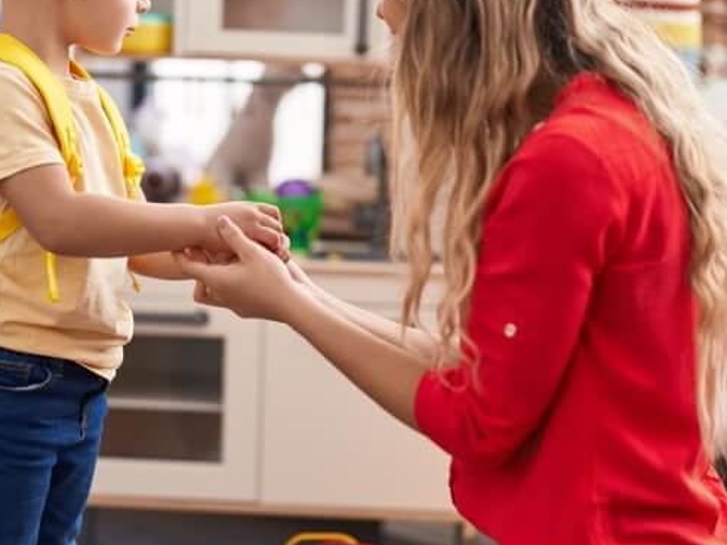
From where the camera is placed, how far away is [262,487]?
3186 millimetres

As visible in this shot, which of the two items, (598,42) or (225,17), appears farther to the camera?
(225,17)

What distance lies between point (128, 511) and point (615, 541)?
2.49 m

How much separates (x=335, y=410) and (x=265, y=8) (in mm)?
810

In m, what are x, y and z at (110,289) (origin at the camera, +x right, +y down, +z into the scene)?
(-0.29, 0.02, 1.92)

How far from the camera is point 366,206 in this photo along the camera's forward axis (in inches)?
137

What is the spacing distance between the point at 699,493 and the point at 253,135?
234 cm

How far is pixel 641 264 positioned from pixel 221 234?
0.46 m

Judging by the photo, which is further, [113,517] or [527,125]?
[113,517]

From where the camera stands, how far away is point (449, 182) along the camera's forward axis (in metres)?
1.58

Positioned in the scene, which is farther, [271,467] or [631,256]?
[271,467]

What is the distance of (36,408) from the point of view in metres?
1.85

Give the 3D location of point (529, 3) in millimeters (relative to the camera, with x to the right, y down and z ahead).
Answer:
(143, -232, 1466)

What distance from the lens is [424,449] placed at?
3.15 meters

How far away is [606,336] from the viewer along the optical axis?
1.44 m

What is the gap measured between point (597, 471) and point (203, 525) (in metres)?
2.40

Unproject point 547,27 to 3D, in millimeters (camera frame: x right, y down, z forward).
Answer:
(161, -216, 1497)

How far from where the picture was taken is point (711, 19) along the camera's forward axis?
3.42m

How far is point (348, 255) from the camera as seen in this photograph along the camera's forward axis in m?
3.24

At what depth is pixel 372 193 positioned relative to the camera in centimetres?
354

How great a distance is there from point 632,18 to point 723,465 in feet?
6.13
